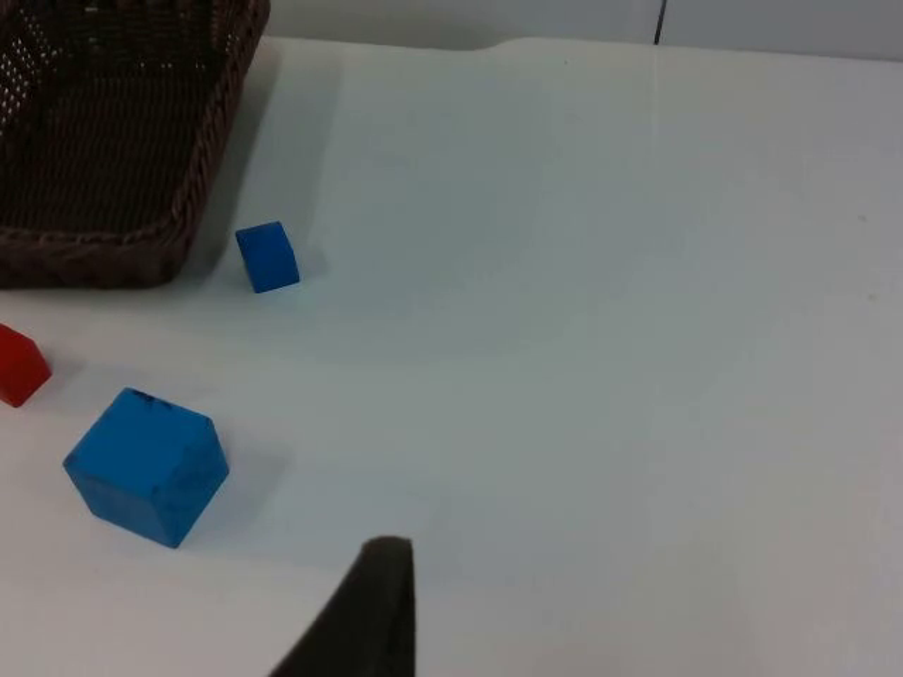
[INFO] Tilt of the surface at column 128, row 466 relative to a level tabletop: 2 degrees
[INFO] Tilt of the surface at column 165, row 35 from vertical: 6 degrees
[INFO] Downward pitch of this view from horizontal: 49 degrees
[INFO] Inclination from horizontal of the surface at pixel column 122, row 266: 71 degrees
